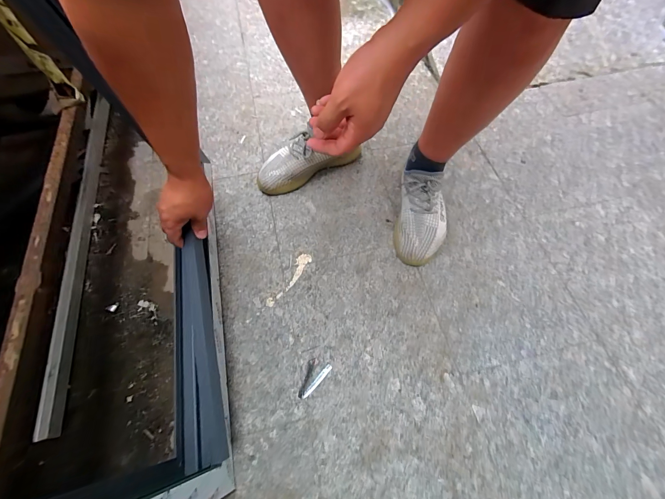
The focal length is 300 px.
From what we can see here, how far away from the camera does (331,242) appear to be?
0.709 m

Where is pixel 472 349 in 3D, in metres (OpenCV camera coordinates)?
(0.277, 0.199, 0.600)

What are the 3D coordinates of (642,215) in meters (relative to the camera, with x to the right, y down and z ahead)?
(0.745, -0.082, 0.727)

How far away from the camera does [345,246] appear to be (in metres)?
0.704

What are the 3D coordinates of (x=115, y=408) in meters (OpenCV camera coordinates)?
(-0.400, 0.293, 0.558)

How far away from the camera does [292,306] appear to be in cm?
64.0

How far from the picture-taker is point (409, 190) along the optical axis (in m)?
0.663

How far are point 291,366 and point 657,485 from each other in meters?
0.648

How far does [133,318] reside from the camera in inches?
24.66

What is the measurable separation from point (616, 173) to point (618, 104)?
301 millimetres

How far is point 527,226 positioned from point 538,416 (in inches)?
15.93

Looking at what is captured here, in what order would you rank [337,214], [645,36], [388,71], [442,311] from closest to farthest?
1. [388,71]
2. [442,311]
3. [337,214]
4. [645,36]

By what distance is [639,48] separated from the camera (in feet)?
3.310

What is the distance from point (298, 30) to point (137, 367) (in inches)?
26.87

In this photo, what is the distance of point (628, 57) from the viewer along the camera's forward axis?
100.4 cm

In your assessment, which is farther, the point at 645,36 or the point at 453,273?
the point at 645,36

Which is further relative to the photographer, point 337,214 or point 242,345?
point 337,214

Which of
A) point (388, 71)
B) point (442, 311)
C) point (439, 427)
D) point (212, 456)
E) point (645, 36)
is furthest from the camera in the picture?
point (645, 36)

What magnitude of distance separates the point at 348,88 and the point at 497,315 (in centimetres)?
54.6

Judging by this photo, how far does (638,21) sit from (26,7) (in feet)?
5.400

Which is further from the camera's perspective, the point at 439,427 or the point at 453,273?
the point at 453,273

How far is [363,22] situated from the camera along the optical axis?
3.667 ft

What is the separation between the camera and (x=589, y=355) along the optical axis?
0.594 meters
